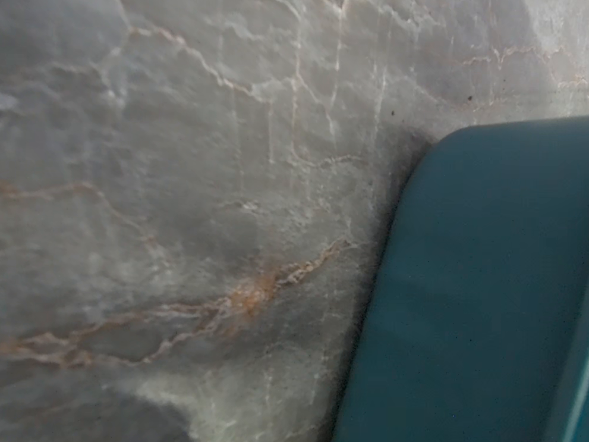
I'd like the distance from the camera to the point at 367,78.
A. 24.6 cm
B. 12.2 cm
B
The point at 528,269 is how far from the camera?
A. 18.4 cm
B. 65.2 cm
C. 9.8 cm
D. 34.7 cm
C
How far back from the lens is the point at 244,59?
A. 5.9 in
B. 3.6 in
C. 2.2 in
B
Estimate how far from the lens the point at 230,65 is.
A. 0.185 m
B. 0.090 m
B
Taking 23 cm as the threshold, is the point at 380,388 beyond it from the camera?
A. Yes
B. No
B
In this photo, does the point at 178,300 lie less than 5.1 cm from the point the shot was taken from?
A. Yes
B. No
B
